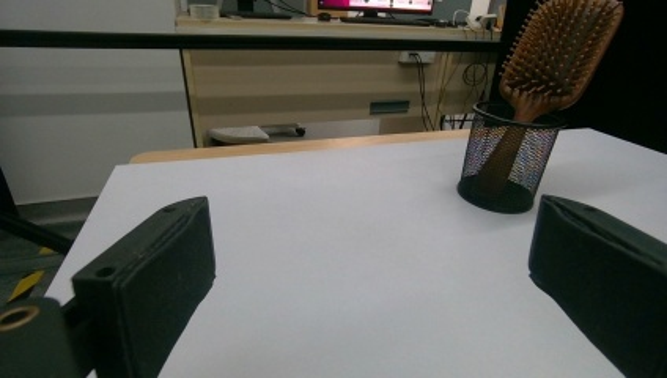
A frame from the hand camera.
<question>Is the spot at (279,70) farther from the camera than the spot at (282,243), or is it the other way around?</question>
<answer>spot at (279,70)</answer>
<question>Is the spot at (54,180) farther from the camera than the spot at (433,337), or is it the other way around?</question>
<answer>spot at (54,180)</answer>
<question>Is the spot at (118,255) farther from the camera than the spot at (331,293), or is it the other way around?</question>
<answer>spot at (331,293)</answer>
